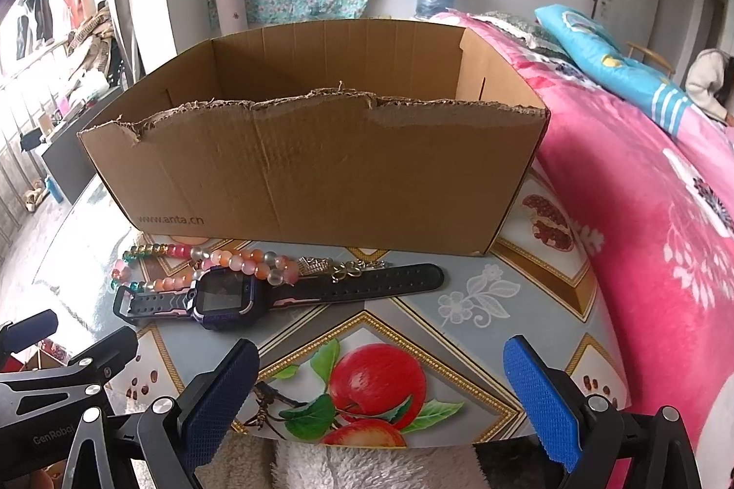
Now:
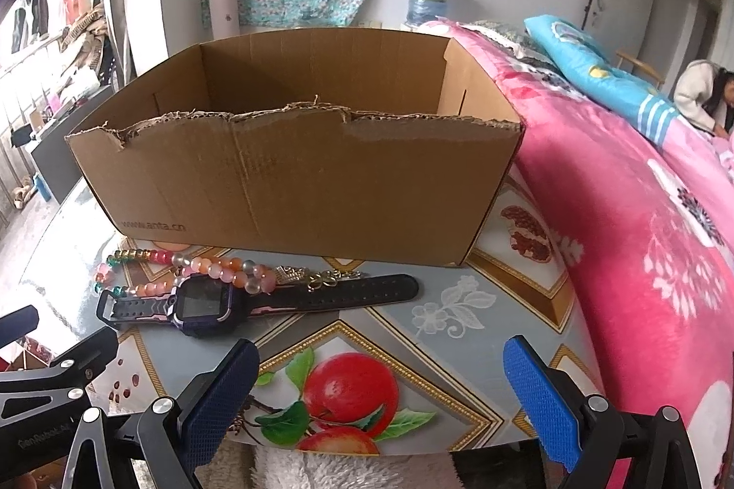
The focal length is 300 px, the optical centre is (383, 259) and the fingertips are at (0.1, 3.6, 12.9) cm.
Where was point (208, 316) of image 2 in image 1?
[229, 309]
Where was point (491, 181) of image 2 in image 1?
[517, 167]
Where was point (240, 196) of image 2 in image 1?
[261, 187]
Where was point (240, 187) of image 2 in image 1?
[261, 177]
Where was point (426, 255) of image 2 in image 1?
[451, 244]
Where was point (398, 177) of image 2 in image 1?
[423, 164]
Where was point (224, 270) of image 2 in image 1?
[245, 262]
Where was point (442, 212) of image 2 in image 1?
[467, 199]
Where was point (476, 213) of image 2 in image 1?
[501, 200]
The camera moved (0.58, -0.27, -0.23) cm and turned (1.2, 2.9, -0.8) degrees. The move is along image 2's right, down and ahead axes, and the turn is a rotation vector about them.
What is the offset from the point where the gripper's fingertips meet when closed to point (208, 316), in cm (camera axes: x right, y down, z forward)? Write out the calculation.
Same point in image 1: (229, 309)
Lens distortion: too large to triangulate
Estimated depth ≈ 15.1 cm
Right of the camera ≈ -10.2 cm
Down from the camera ≈ 3.3 cm
Offset = (right, down, depth) - fingertips = (-10.2, 3.3, 15.1) - (0.1, 3.6, 12.9) = (-10.3, -0.3, 2.2) cm
Between the fingers? no
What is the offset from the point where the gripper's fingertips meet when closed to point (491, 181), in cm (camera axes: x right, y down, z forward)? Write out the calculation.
Same point in image 1: (517, 167)
Lens distortion: too large to triangulate
Estimated depth ≈ 14.1 cm
Right of the camera ≈ 5.5 cm
Down from the camera ≈ -4.0 cm
Offset = (right, down, depth) - fingertips = (5.5, -4.0, 14.1) - (0.1, 3.6, 12.9) = (5.4, -7.6, 1.2) cm
Between the fingers? no
